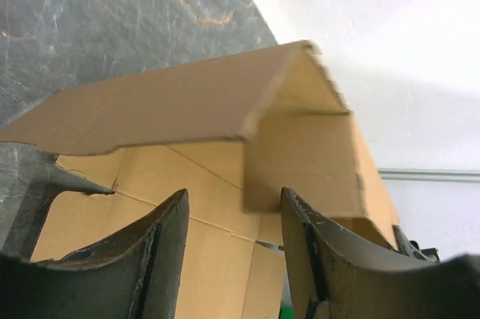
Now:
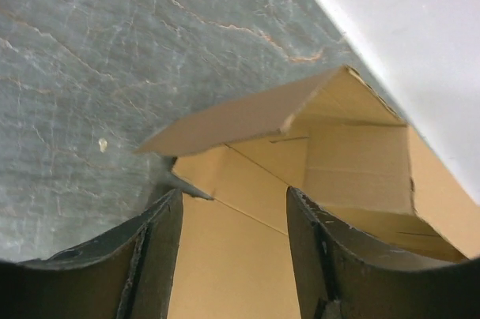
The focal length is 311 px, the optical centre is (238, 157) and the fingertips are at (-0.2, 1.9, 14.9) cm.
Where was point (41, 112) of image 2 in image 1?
out of view
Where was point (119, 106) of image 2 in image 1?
out of view
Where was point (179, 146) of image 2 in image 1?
[75, 139]
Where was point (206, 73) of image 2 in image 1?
[97, 30]
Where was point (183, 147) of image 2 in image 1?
[84, 140]
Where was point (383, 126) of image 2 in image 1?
[325, 115]
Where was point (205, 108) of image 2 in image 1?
[100, 78]
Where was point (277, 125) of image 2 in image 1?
[235, 125]
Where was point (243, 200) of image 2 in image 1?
[152, 190]
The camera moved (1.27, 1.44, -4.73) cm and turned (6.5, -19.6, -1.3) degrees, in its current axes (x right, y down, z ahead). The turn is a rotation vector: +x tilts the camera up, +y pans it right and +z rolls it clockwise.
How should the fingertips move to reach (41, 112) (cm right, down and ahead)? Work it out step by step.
Same point in image 1: out of view, so can't triangulate
Estimated depth ≈ 22.6 cm
Right of the camera ≈ -14.5 cm
Down from the camera ≈ -3.3 cm
Offset = (right, down, depth) − fingertips = (-14.5, -3.3, 22.6) − (-0.2, 1.9, 14.9) = (-14.3, -5.2, 7.7) cm
Between the fingers? no
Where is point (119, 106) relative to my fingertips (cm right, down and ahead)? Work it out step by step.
Same point in image 1: out of view, so can't triangulate
Estimated depth ≈ 26.1 cm
Right of the camera = (x − centre x) × depth / focal length = (119 − 238) × 26.1 / 311 = -10.0 cm
Down from the camera = (y − centre y) × depth / focal length = (106 − 157) × 26.1 / 311 = -4.3 cm
Offset = (right, down, depth) − fingertips = (-10.0, -4.3, 26.1) − (-0.2, 1.9, 14.9) = (-9.8, -6.2, 11.2) cm
Between the fingers? no
